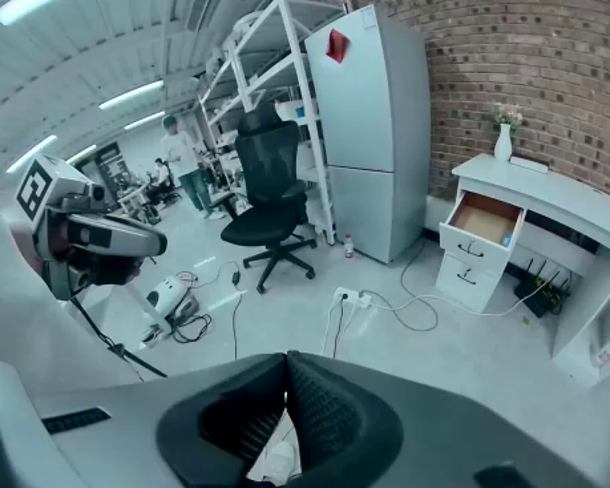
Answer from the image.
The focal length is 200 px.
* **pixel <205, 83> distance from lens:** 261 centimeters
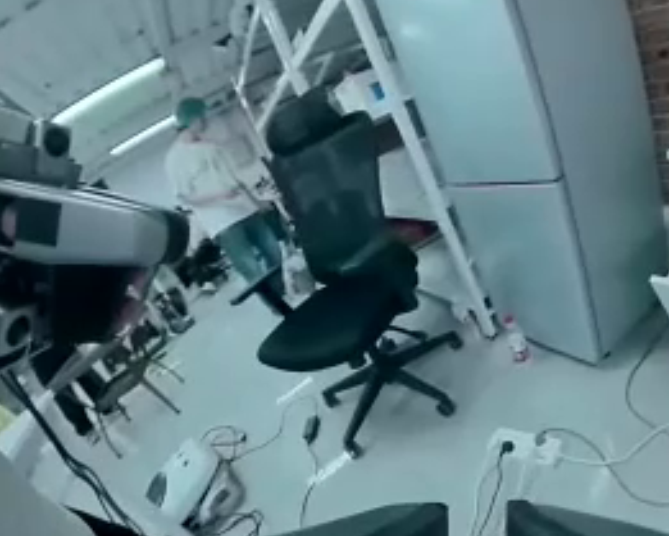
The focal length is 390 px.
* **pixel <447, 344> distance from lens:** 173 centimeters
